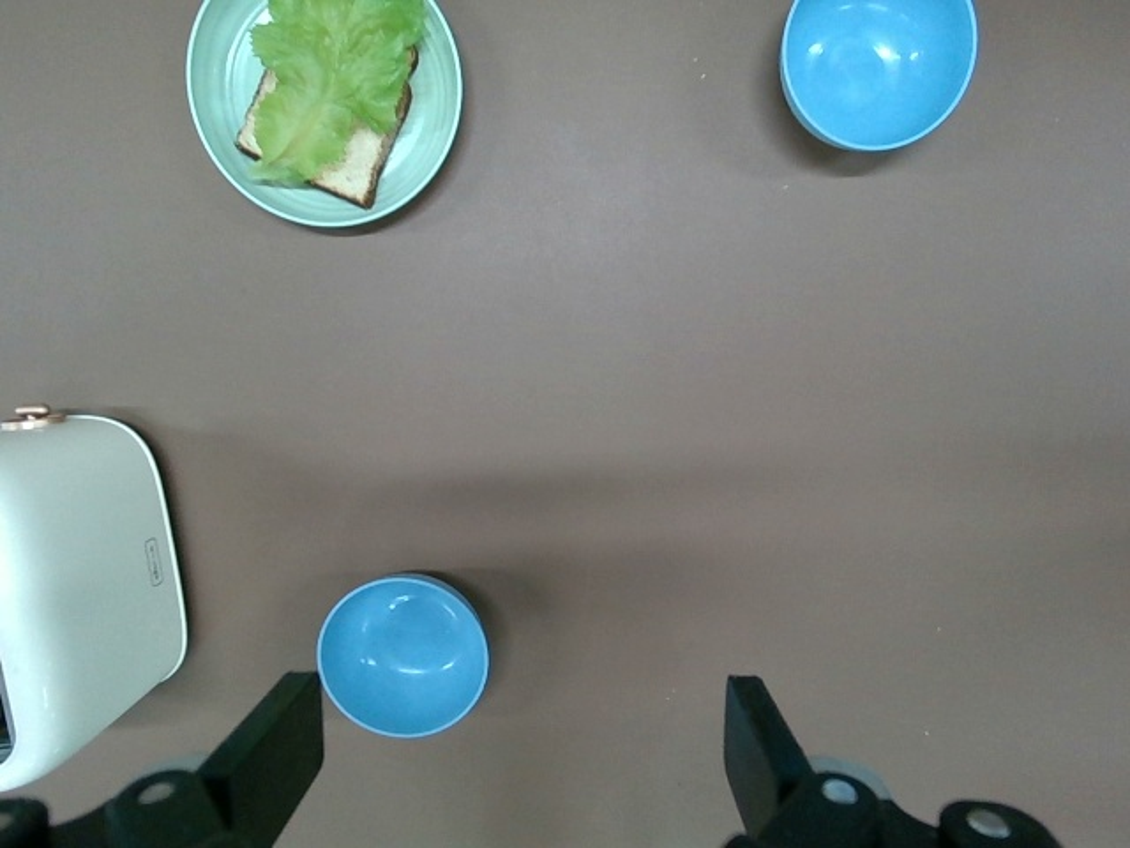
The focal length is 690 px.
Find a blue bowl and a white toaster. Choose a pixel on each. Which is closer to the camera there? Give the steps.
Blue bowl: at (401, 643), depth ≈ 59.0 cm
White toaster: at (92, 599), depth ≈ 46.3 cm
Compare the depths: 46.3 < 59.0
Closer: white toaster
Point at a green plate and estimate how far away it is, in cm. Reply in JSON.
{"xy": [221, 69], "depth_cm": 50.0}
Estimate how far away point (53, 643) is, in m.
0.425
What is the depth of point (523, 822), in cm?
63.0
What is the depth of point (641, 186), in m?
0.531
